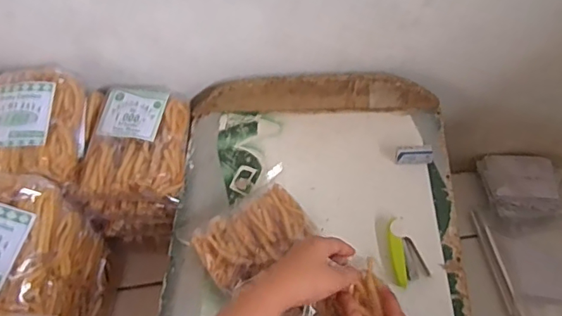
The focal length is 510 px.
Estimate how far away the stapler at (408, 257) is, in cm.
66.2
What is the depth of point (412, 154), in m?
0.728
